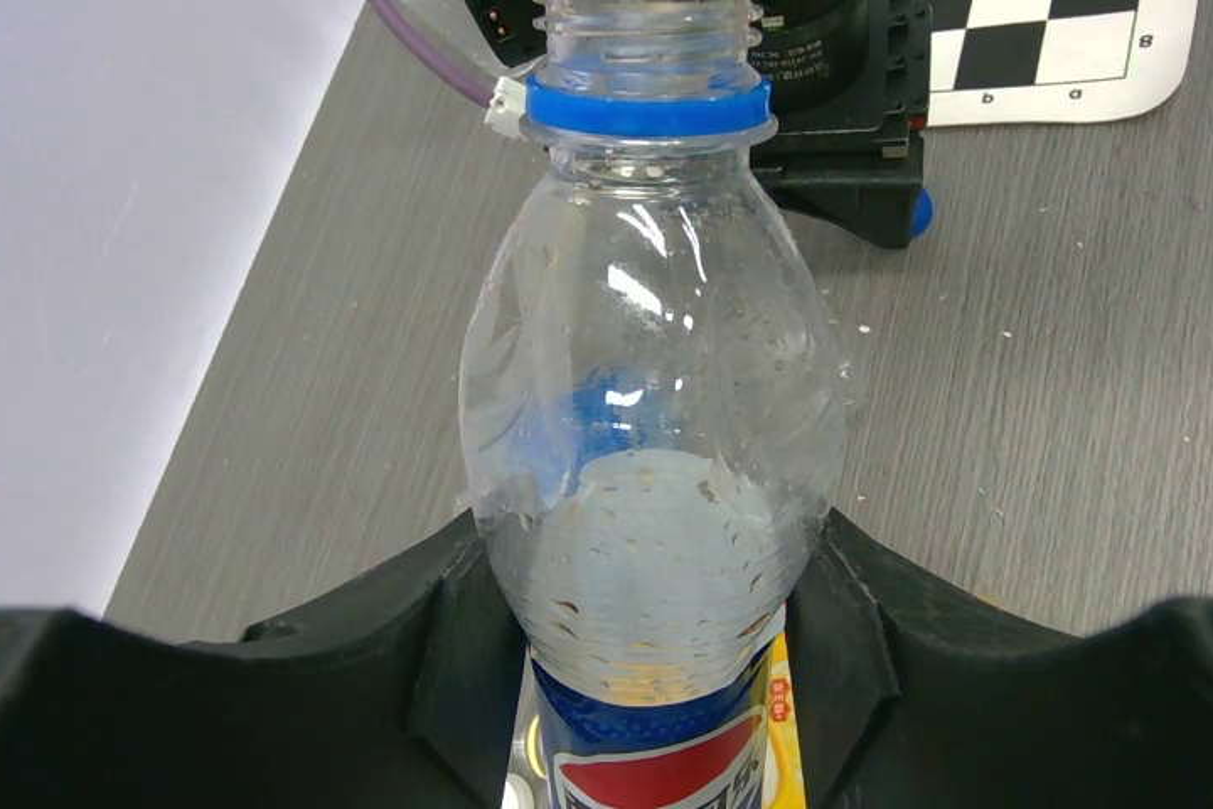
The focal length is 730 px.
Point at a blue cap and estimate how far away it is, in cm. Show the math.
Pixel: (565, 110)
Edge pixels: (526, 106), (768, 108)
Size in the image = √((768 - 526)² + (108 - 106)²) = 242 px
Real size ≈ 2.8 cm
Depth = focal length · real size / size in the image = 730 · 2.8 / 242 = 8.4 cm
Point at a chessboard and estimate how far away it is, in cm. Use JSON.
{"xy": [1036, 59], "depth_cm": 34.6}
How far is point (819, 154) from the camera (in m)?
0.274
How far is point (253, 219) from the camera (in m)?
0.610
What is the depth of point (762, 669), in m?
0.117
